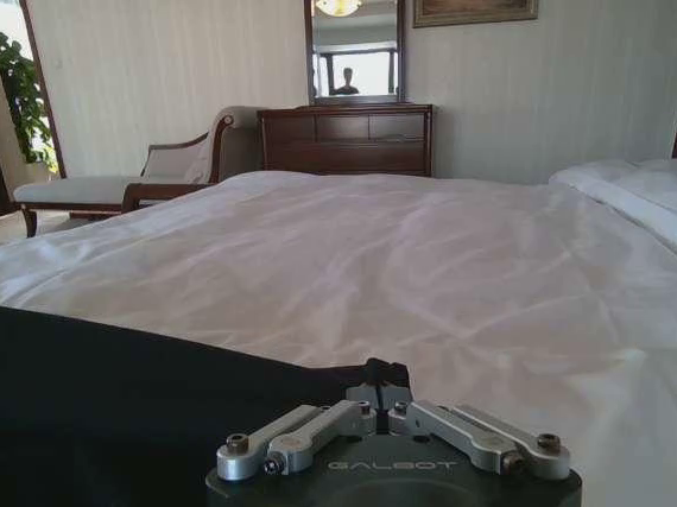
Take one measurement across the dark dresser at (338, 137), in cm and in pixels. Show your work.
Real size ≈ 113.2 cm
Endpoints: (260, 136), (431, 140)
Apparent size = √((431 − 260)² + (140 − 136)²) = 171 px
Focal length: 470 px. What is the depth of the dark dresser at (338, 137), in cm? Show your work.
Distance = focal length × real size ÷ apparent size = 470 × 113.2 ÷ 171 = 311.1 cm
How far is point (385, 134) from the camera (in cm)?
293.7
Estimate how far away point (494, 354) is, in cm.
38.5
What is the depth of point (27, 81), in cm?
420.3
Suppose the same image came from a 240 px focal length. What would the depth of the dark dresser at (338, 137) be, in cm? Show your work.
Distance = focal length × real size ÷ apparent size = 240 × 113.2 ÷ 171 = 158.9 cm
